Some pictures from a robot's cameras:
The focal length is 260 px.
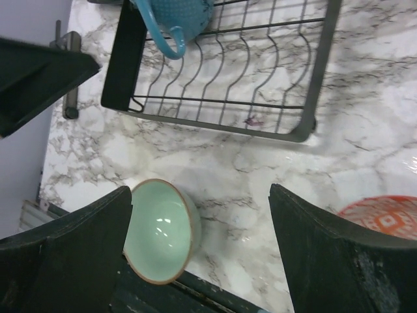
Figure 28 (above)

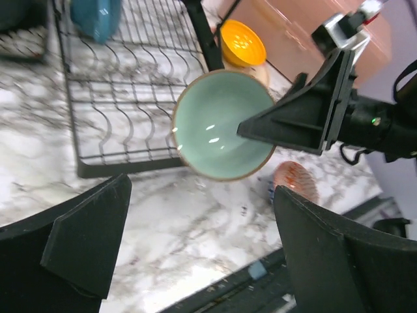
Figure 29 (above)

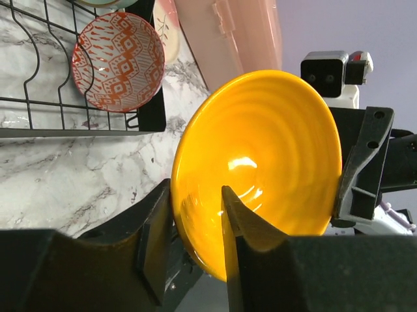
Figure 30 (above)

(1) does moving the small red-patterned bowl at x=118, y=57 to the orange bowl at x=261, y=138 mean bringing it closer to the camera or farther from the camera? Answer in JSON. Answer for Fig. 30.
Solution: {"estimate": "closer"}
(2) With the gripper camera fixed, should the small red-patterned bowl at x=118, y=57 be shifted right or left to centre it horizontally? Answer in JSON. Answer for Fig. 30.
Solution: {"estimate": "right"}
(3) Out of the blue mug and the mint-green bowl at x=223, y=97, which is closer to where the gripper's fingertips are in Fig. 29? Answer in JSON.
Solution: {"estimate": "mint-green bowl"}
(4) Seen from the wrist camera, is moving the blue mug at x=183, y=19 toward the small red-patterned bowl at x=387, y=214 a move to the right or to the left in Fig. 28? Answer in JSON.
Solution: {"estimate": "right"}
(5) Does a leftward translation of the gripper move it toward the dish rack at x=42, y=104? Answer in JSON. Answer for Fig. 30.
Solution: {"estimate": true}
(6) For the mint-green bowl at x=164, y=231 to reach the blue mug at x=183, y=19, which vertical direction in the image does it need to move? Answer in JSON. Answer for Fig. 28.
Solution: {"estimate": "up"}
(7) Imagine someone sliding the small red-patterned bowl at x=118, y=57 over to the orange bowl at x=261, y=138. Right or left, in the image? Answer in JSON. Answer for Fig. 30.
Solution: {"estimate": "right"}
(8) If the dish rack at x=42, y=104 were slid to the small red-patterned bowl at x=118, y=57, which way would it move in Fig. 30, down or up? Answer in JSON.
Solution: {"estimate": "up"}
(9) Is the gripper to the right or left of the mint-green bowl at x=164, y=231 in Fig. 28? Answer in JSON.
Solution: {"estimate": "right"}
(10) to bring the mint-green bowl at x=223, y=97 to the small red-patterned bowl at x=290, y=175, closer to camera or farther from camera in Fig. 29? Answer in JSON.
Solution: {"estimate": "farther"}
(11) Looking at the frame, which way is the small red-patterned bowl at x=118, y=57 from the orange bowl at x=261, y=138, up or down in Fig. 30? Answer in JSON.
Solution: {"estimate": "up"}
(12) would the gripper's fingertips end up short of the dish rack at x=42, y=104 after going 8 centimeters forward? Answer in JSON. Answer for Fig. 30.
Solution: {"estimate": true}
